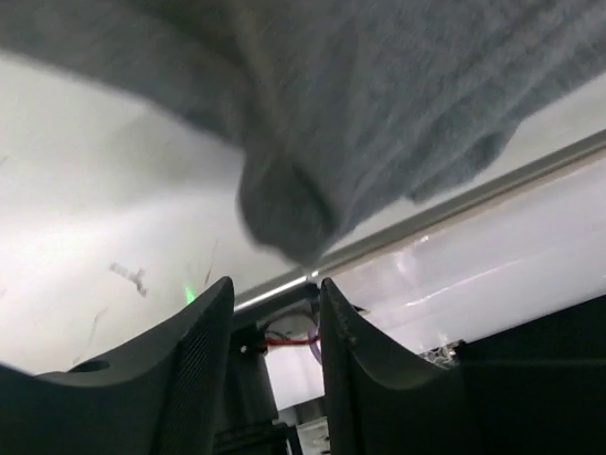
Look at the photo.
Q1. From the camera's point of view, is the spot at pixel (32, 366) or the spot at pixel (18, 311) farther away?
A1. the spot at pixel (32, 366)

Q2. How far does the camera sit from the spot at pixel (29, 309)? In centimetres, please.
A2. ~20.8 cm

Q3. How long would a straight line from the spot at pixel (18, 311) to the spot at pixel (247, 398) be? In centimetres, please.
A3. ~14.8 cm

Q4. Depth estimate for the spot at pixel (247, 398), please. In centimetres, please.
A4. ~28.5 cm

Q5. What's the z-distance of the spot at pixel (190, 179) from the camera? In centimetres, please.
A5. ~15.5 cm

